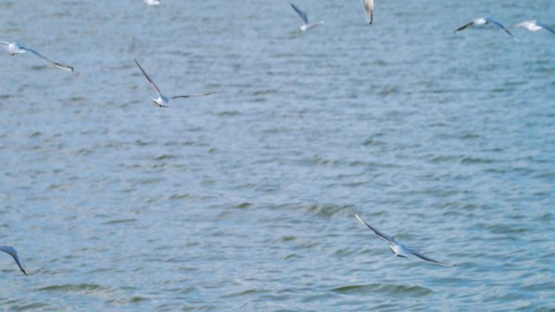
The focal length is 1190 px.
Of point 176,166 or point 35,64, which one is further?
point 35,64

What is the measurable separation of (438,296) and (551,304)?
132 centimetres

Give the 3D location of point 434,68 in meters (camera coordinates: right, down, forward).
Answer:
(3.72, -2.09, 28.27)

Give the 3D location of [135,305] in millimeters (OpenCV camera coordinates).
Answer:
(-1699, 1799, 14227)

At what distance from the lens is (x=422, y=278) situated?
49.1 ft

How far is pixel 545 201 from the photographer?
18.2 meters

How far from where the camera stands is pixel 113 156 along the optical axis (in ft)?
70.7

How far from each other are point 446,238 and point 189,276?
3.77 m

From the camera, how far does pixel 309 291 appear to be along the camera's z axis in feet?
48.0

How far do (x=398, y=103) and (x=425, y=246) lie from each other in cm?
899

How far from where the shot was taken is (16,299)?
47.5ft

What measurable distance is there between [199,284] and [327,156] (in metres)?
6.74

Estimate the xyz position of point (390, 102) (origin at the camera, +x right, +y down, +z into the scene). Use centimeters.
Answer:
(238, -113, 2504)

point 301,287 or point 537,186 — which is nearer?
point 301,287

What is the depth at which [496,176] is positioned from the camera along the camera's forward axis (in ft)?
64.4

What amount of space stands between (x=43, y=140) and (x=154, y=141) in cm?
211

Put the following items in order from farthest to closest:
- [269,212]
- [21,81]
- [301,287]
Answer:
[21,81]
[269,212]
[301,287]

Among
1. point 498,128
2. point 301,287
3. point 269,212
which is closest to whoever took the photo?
point 301,287

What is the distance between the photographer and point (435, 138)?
72.6 ft

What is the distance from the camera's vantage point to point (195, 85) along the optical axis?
88.8 feet

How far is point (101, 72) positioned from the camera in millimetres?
29033

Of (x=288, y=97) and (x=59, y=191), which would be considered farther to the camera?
(x=288, y=97)

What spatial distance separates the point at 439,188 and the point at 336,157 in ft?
8.94
